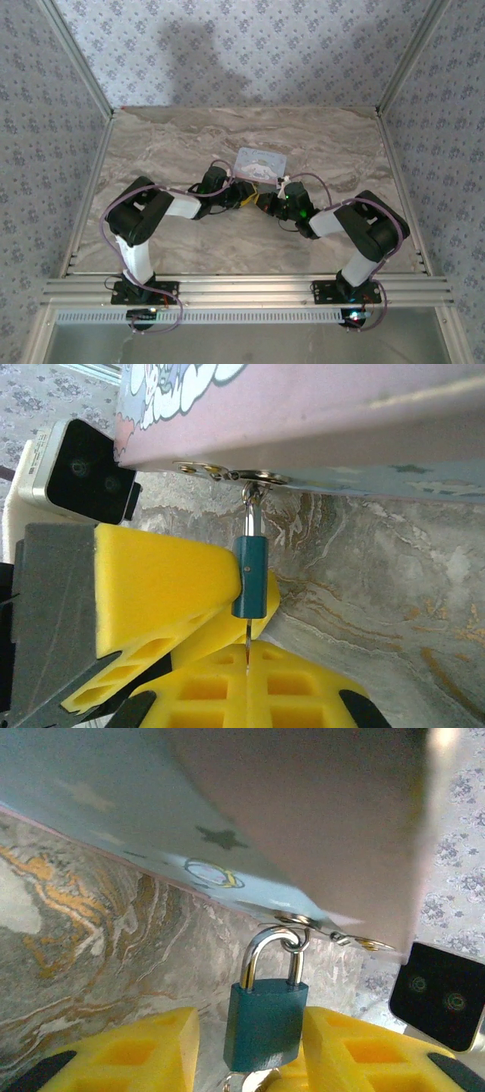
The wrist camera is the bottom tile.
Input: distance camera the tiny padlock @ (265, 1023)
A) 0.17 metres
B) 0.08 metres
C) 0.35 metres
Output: B)
